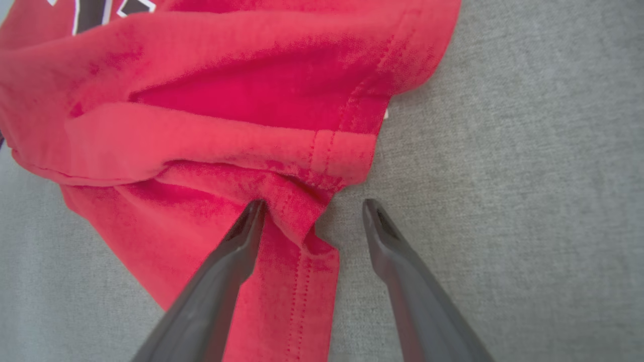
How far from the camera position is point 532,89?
0.283 ft

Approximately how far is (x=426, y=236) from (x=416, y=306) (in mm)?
34

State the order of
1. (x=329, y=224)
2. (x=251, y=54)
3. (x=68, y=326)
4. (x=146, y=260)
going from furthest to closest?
(x=68, y=326) → (x=146, y=260) → (x=329, y=224) → (x=251, y=54)

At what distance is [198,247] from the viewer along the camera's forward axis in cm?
12.0

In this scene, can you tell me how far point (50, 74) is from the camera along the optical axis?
0.368 ft

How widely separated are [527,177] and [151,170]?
141 millimetres

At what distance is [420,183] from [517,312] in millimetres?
55

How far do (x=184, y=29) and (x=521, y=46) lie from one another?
0.408 ft

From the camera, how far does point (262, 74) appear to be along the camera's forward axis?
0.308ft

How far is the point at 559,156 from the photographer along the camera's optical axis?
0.08 meters

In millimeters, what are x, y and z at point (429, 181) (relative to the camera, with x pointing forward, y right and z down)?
(94, 42, 0)

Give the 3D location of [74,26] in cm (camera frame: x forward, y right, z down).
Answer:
(11.1, -11.7, -7.4)

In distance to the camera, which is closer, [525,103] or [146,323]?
[525,103]

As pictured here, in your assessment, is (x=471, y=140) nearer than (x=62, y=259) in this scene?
Yes

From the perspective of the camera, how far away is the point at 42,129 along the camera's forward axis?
132mm

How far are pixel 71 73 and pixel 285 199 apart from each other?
12.0cm

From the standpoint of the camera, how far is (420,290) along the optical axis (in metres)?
0.07

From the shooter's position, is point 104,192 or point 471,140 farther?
point 104,192

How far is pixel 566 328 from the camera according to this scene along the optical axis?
0.08 meters

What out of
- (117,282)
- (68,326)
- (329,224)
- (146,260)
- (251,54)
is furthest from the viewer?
(68,326)

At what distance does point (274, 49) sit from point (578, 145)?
0.11 metres

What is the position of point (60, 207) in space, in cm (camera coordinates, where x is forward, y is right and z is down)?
(18.3, -20.0, 2.1)

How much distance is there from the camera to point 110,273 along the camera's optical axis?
152 mm
